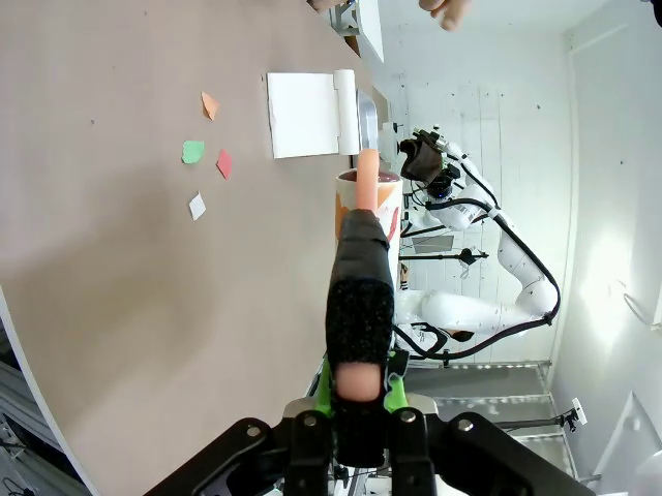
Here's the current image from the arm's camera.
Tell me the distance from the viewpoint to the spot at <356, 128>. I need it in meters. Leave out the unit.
0.448

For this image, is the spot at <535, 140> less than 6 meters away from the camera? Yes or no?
Yes.

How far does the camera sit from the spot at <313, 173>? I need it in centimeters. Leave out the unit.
58.2

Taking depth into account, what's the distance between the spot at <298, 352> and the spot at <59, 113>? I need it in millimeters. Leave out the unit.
422

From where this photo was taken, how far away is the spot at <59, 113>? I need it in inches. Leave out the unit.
5.9

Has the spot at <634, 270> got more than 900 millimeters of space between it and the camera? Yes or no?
Yes.

